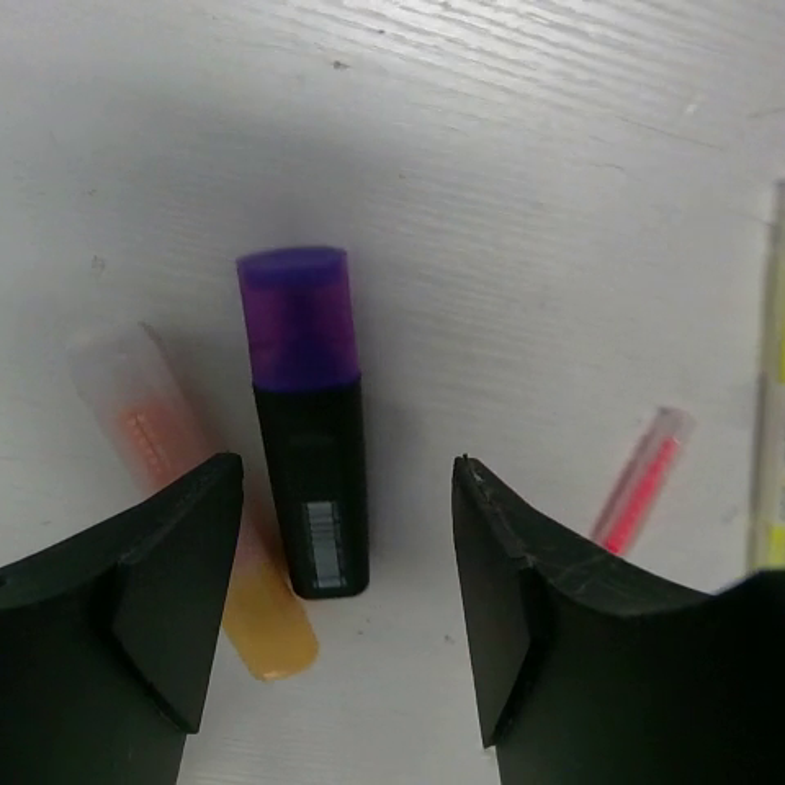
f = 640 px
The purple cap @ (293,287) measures 1.0 in across.
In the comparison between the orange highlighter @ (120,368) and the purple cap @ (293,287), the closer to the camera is the purple cap.
